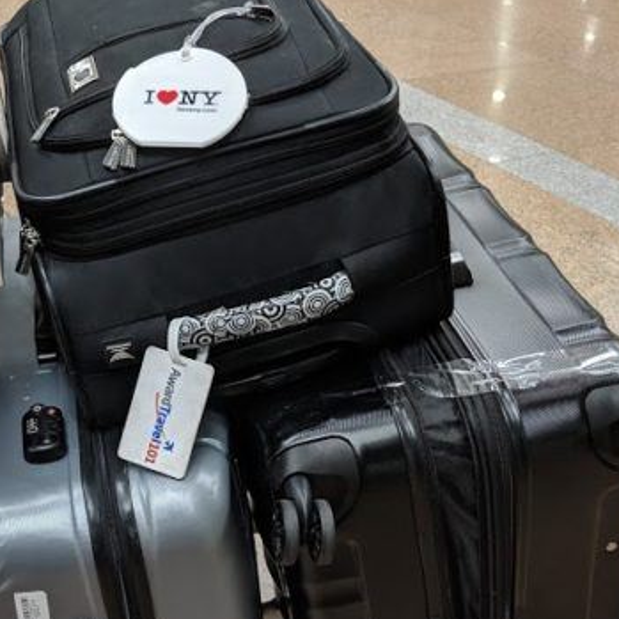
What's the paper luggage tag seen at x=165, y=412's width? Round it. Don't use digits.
Six centimetres.

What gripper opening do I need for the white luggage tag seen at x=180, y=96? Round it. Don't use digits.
Nine centimetres.

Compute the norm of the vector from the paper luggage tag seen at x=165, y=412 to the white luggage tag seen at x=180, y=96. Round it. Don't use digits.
Twenty-six centimetres.

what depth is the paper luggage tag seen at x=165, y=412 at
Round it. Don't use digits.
One hundred twenty-eight centimetres.

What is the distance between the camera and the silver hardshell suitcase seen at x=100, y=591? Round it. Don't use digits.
One hundred thirty centimetres.

